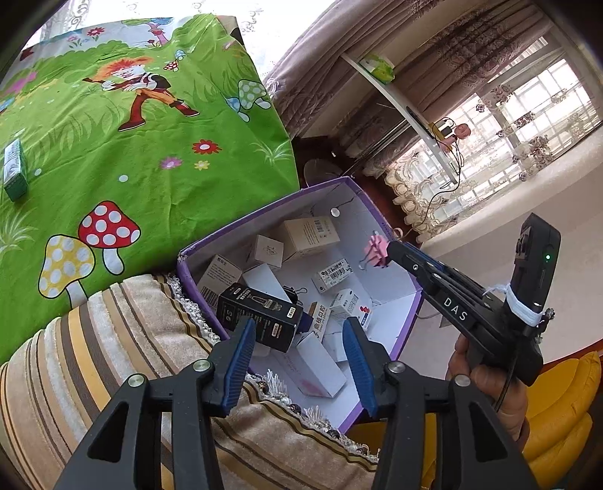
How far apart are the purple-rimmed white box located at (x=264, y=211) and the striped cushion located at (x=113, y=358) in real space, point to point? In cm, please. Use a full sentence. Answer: The estimated distance from the striped cushion located at (x=113, y=358) to the purple-rimmed white box located at (x=264, y=211) is 20.7cm.
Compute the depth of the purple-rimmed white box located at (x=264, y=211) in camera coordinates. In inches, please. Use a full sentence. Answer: From where the picture was taken, the purple-rimmed white box located at (x=264, y=211) is about 10.0in away.
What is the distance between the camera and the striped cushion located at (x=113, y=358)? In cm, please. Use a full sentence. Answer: Measured from the camera, the striped cushion located at (x=113, y=358) is 8.6cm away.
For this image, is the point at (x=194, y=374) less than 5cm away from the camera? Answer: no
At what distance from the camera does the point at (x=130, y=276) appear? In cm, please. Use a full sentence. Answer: The range from the camera to the point at (x=130, y=276) is 15.7cm.
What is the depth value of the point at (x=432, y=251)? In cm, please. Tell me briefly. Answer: The point at (x=432, y=251) lies at roughly 135.9cm from the camera.
